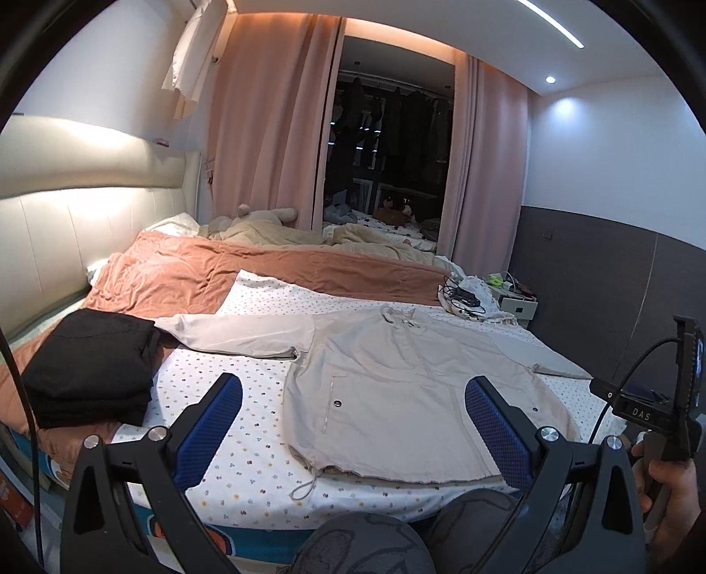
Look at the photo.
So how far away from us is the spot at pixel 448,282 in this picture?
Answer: about 123.2cm
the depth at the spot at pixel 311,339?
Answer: about 70.1cm
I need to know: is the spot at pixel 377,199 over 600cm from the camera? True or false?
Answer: false
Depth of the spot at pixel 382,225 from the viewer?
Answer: about 232.6cm
